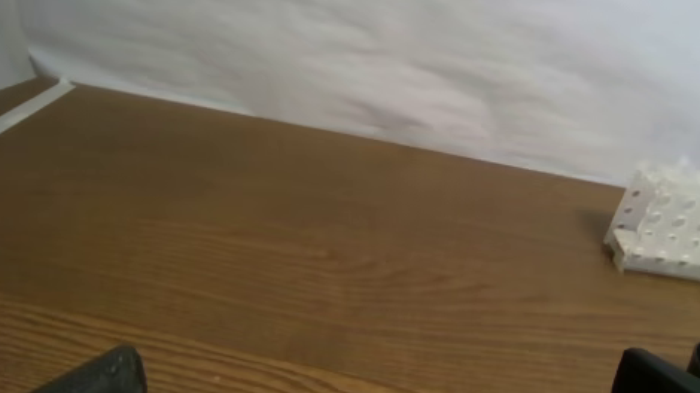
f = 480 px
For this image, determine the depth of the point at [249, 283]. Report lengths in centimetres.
~37.3 cm

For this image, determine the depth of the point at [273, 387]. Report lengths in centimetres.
~29.4 cm

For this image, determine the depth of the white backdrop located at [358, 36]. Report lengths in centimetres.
~57.6 cm

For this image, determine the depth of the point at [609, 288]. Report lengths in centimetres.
~41.1 cm

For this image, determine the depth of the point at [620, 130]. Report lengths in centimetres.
~56.6 cm

